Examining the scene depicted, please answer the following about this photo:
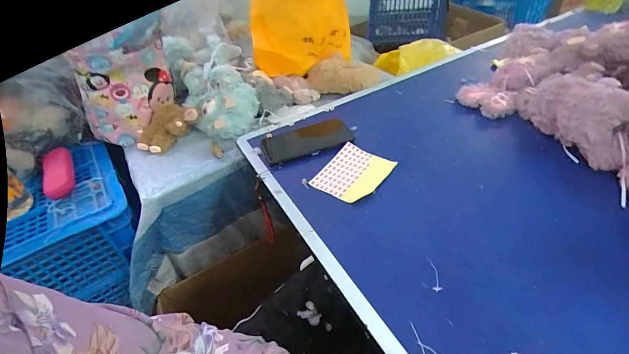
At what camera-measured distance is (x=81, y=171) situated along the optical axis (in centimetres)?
65.3

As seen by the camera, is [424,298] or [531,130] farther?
[531,130]

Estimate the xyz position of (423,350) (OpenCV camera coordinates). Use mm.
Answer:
(112, 178, 344)

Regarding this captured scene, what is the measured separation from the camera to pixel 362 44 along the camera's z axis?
4.492ft

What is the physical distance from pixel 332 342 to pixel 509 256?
26.5cm

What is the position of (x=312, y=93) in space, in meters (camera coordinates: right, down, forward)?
(-0.004, -0.190, 0.763)

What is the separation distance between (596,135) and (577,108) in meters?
0.047

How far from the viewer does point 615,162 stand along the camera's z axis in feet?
1.599

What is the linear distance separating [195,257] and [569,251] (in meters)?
0.641

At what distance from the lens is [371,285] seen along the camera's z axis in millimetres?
406

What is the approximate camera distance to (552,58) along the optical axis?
684 millimetres

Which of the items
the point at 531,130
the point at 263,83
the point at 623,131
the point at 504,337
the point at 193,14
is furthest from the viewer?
the point at 193,14

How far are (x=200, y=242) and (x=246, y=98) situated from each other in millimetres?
312

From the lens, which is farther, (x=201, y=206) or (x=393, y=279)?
(x=201, y=206)

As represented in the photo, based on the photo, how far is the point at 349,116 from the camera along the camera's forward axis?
26.63 inches

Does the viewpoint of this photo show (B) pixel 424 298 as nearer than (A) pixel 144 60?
Yes

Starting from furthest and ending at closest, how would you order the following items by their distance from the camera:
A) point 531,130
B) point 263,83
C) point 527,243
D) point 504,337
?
1. point 263,83
2. point 531,130
3. point 527,243
4. point 504,337

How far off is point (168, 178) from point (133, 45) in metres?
0.258

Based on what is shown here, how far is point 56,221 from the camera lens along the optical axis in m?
0.571

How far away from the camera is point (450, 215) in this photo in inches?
18.15

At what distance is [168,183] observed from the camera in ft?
2.004

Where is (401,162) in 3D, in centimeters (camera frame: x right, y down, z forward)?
(14.7, -2.4, 56.4)

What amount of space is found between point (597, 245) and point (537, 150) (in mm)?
190
